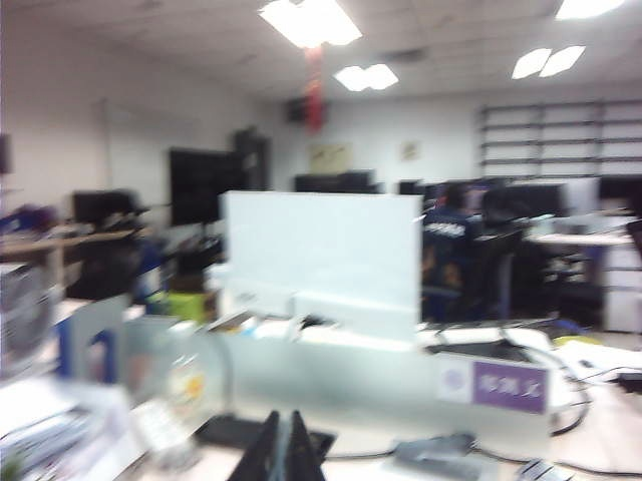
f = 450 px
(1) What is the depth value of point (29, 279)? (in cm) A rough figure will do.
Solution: It's roughly 104 centimeters from the lens.
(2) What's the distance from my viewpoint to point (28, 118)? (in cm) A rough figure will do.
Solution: 405 centimeters, roughly.
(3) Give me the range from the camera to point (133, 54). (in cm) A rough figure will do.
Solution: 493 centimeters.
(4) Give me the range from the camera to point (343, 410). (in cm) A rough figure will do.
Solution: The camera is 91 centimeters from point (343, 410).
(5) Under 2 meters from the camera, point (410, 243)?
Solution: Yes.
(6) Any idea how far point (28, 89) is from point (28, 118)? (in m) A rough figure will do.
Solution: About 0.25 meters.
